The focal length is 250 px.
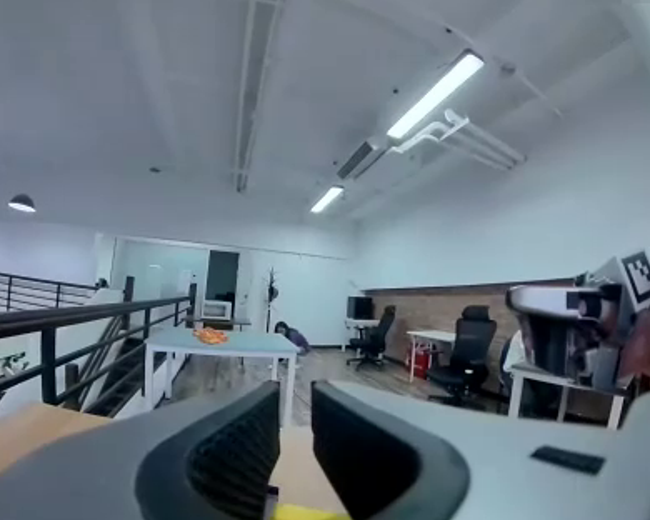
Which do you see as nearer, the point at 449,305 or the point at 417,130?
the point at 417,130

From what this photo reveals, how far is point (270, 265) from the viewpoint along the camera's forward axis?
5424mm

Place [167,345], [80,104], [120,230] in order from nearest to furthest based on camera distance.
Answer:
[167,345] < [80,104] < [120,230]

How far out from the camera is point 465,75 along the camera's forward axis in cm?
164.7

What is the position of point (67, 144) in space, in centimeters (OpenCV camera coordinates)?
(-446.5, -212.0, 283.9)

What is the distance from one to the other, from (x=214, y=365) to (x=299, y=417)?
1776 mm

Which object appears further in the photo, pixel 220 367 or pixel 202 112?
pixel 220 367

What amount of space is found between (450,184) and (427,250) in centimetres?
111.8

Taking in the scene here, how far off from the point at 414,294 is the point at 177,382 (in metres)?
3.883

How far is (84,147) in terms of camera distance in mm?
3069

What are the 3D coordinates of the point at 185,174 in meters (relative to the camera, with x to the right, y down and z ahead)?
(-2.834, -1.808, 4.547)

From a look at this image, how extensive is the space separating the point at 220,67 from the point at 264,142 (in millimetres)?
1427

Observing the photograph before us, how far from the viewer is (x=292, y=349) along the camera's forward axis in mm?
1977

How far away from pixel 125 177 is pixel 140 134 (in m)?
1.922

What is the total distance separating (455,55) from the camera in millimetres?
1942

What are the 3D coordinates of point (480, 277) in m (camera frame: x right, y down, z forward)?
(2.066, 0.226, 3.132)

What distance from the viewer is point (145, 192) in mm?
4506

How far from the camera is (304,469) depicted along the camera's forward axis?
0.510 m

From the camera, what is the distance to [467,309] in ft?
9.197

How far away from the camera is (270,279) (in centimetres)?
511.6

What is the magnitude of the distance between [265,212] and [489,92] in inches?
180.18

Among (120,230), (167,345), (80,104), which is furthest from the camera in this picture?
(120,230)

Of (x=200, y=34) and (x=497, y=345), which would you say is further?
(x=497, y=345)
